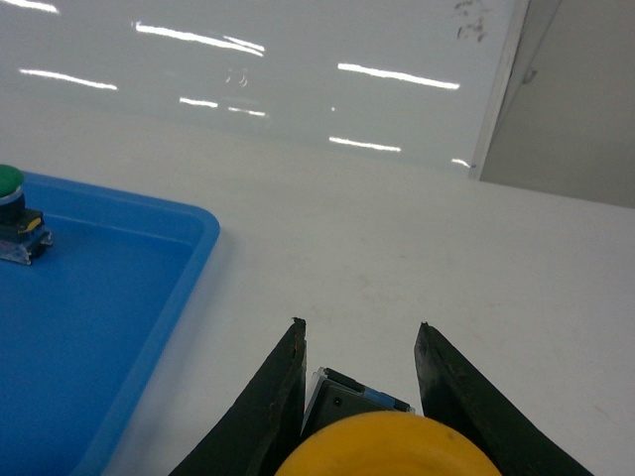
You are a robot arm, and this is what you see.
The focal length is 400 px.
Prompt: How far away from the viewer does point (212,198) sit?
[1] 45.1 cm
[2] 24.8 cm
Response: 1

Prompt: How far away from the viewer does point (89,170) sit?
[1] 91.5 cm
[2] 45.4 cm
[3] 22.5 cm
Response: 2

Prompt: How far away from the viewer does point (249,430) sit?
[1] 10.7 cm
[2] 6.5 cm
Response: 2

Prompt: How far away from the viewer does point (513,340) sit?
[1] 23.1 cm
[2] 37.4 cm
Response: 2

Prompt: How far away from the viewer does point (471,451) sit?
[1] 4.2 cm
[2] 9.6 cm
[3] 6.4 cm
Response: 3

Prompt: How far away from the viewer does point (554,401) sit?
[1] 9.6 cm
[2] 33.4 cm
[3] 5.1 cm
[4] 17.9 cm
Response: 2

